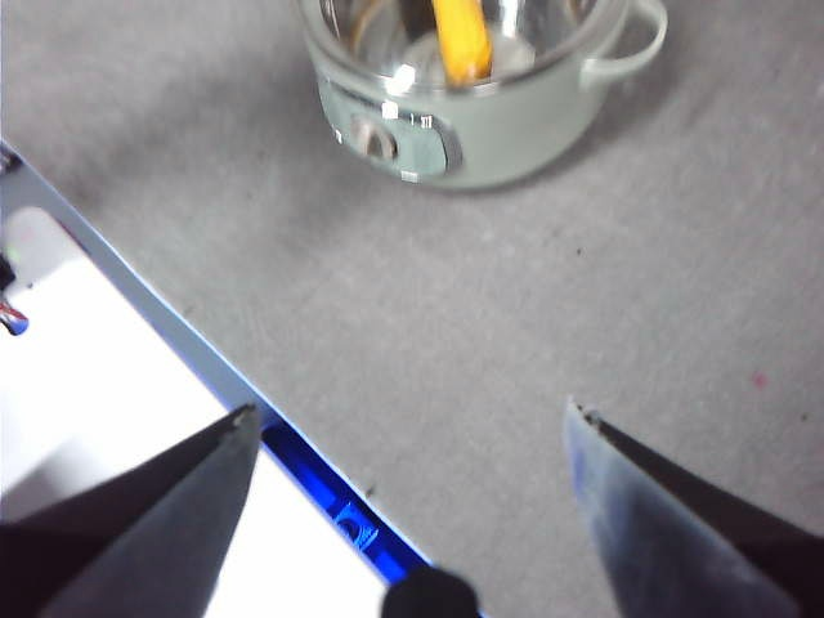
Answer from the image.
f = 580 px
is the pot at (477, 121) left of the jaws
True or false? false
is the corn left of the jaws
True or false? false
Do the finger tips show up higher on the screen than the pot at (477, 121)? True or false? False.
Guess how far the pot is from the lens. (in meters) Roughly 0.393 meters from the viewpoint.
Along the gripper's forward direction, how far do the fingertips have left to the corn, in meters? Looks like 0.369 meters.
